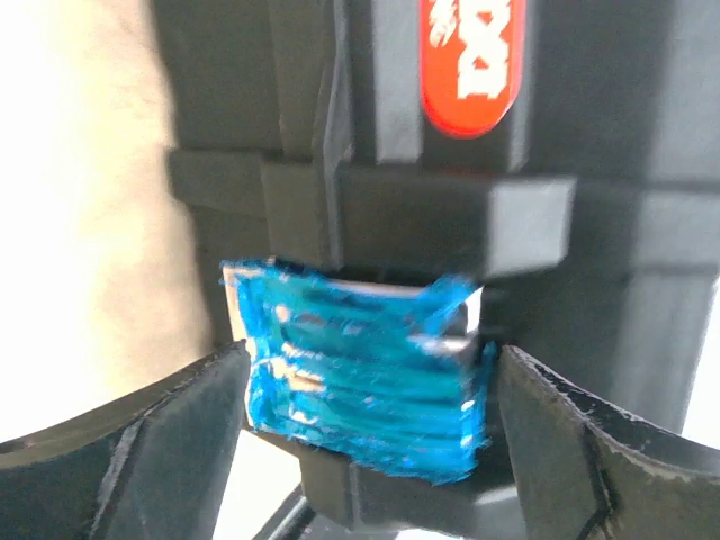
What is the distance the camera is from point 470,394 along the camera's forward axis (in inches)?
5.23

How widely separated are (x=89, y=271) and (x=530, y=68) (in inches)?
7.07

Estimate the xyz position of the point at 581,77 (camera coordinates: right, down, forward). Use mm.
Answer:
(52, -45, 109)

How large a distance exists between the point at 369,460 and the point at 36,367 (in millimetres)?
134

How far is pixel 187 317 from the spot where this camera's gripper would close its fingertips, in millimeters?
128

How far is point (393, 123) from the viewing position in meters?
0.119

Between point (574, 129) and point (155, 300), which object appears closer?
point (574, 129)

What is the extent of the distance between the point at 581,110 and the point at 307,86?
0.219 feet

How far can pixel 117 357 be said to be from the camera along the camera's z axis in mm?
215

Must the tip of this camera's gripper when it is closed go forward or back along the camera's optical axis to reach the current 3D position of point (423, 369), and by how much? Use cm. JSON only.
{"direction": "back", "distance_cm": 2.3}

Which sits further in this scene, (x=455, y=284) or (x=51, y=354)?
(x=51, y=354)

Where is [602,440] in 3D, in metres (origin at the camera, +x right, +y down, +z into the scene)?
(0.038, 0.026, 0.071)

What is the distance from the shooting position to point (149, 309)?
224 millimetres

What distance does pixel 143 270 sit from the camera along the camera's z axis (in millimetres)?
220

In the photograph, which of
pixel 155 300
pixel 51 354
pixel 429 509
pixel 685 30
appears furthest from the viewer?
pixel 155 300

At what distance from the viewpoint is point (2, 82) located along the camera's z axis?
0.170m

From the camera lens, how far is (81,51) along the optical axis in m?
0.188

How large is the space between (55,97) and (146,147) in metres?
0.037

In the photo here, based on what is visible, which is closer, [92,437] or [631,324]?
[92,437]

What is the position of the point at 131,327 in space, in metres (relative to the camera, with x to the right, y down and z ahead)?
(-0.099, 0.025, 0.218)

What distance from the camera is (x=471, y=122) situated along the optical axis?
0.117 metres

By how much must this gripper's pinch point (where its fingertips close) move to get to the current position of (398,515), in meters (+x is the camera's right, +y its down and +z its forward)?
(0.008, 0.053, 0.004)

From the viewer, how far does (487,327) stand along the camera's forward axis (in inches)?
5.33

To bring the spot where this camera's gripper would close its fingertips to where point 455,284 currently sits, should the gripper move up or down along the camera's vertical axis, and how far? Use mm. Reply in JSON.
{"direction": "up", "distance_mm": 22}

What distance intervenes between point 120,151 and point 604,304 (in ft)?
0.623

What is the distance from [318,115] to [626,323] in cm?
9.6

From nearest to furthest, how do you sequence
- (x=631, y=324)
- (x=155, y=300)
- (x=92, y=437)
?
(x=92, y=437) < (x=631, y=324) < (x=155, y=300)
